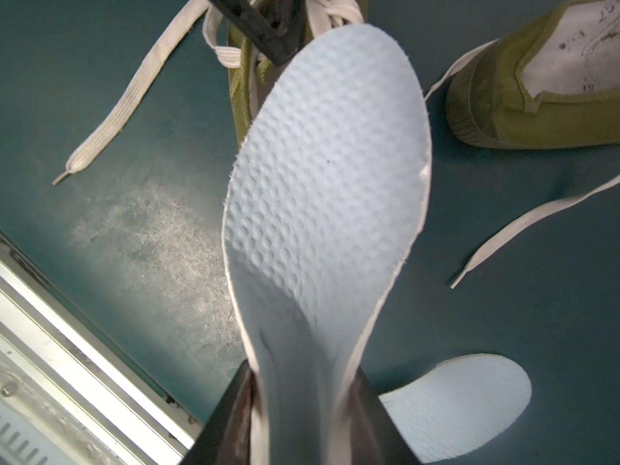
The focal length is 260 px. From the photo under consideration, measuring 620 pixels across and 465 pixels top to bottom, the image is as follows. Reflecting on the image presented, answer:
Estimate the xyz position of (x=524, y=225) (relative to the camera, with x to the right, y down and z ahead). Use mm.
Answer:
(193, -6, 253)

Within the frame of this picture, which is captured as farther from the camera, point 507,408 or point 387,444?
point 507,408

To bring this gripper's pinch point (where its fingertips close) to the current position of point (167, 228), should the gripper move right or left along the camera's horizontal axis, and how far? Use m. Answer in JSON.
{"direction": "left", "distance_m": 0.122}

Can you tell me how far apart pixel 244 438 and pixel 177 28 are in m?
0.274

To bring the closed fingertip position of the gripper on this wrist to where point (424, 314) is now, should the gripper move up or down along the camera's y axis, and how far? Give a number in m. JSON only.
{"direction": "down", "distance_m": 0.021}

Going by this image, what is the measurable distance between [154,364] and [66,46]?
0.273 m

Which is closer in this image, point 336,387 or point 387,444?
point 387,444

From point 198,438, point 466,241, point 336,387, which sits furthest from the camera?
point 466,241

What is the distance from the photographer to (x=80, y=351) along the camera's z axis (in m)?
0.223

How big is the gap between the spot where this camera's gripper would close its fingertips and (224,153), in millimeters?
185

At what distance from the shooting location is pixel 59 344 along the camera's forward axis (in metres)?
0.221

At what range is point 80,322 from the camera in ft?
0.741

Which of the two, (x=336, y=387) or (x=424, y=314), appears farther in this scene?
(x=424, y=314)

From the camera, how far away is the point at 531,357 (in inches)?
10.55

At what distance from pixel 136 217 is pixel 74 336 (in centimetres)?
11.7

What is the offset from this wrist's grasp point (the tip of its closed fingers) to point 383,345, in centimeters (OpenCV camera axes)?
(7.5, 5.0, 15.7)

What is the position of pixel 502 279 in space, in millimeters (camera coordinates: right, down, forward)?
(177, 40, 258)

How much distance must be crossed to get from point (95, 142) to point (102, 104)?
3.1cm

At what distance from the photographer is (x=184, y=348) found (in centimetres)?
23.5

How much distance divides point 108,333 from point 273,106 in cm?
25.6

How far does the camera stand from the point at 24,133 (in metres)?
0.207

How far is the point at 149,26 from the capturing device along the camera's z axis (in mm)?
210

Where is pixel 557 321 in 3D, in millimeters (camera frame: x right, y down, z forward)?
(233, 78, 267)

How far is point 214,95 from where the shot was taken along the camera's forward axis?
0.719ft

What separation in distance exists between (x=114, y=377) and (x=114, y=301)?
66 millimetres

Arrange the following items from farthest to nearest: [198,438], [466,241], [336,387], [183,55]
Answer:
[466,241]
[183,55]
[336,387]
[198,438]

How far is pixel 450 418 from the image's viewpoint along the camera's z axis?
259 mm
